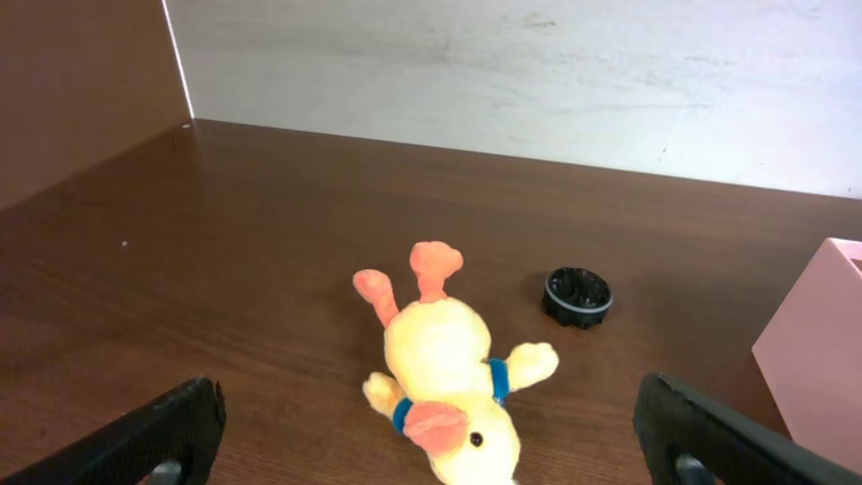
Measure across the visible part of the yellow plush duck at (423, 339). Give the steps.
Actual span: about 14.4 cm
Edges: (357, 272), (516, 434)
Apparent span = sqrt((516 - 357)^2 + (434 - 272)^2) = 227 px
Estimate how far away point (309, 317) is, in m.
0.346
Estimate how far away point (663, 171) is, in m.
0.582
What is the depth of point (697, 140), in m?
0.551
